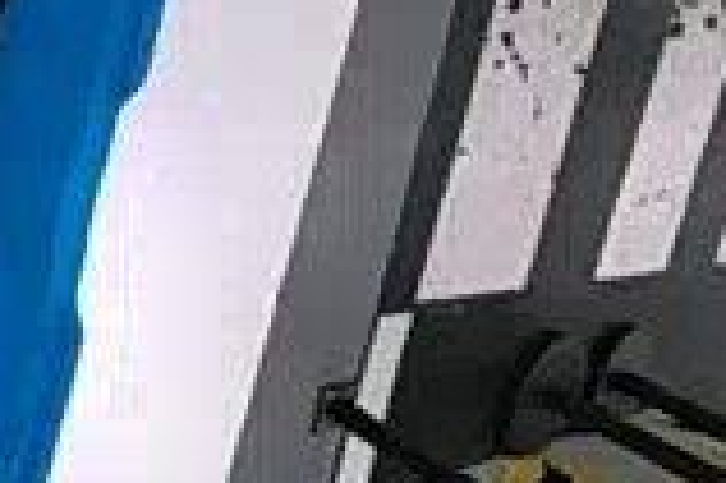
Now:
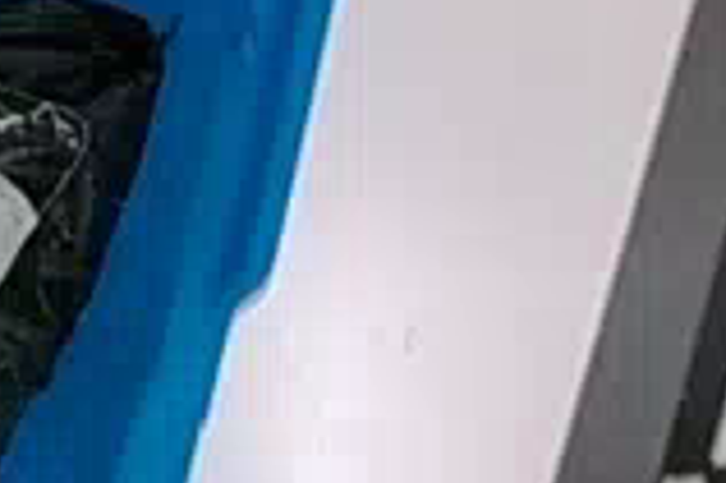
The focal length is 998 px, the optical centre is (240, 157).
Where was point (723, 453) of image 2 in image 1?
[424, 293]
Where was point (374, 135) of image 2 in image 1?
[181, 11]
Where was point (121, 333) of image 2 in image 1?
[56, 120]
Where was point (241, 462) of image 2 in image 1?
[97, 224]
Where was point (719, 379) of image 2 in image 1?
[422, 231]
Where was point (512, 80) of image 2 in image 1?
out of view
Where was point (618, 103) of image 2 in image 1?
out of view
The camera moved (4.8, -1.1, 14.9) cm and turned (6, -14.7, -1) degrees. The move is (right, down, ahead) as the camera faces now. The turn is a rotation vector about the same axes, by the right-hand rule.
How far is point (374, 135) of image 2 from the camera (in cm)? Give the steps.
In image 1: (181, 11)
Lens distortion: small
With the camera's turn undone = (181, 11) rotated by (-6, 14.7, 1) degrees = (441, 117)
Shift in x = 441 − 374 = 67 px
Pixels from centre = 441 − 240 = 201 px
Depth = (focal length × move right − pixels from centre × move ahead) / shift = (998 × 4.8 − 201 × 14.9) / 67 = (4790.4 − 2994.9) / 67 = 1795.5 / 67 = 26.8 cm
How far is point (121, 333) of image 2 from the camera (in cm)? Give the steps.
In image 1: (56, 120)
Lens distortion: small
With the camera's turn undone = (56, 120) rotated by (-6, 14.7, 1) degrees = (314, 224)
Shift in x = 314 − 121 = 193 px
Pixels from centre = 314 − 240 = 74 px
Depth = (focal length × move right − pixels from centre × move ahead) / shift = (998 × 4.8 − 74 × 14.9) / 193 = (4790.4 − 1102.6) / 193 = 3687.8 / 193 = 19.1 cm
